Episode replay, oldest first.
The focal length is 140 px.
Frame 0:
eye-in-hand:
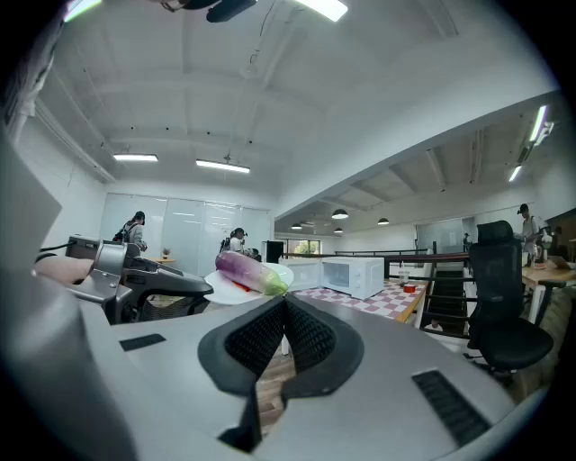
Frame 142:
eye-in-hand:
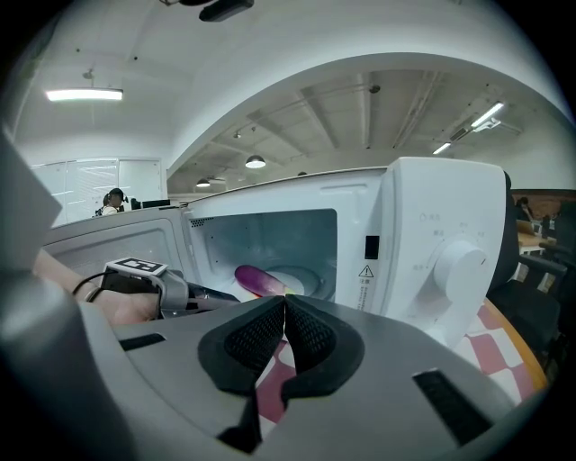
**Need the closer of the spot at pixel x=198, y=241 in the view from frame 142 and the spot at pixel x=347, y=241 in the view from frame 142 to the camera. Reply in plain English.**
Closer: the spot at pixel x=347, y=241 in the view from frame 142

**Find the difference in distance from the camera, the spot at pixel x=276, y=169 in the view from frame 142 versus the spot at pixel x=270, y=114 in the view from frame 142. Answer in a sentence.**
The spot at pixel x=276, y=169 in the view from frame 142 sits 2.97m further back.

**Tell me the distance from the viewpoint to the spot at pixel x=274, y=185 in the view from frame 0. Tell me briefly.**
Roughly 4.53m.

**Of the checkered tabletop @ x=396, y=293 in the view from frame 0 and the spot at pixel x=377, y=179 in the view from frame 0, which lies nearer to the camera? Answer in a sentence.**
Pretty sure it's the checkered tabletop @ x=396, y=293 in the view from frame 0.

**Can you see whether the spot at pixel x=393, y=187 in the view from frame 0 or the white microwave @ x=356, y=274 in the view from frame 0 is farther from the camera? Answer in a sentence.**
The spot at pixel x=393, y=187 in the view from frame 0 is further.

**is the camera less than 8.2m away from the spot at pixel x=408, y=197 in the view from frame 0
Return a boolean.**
true

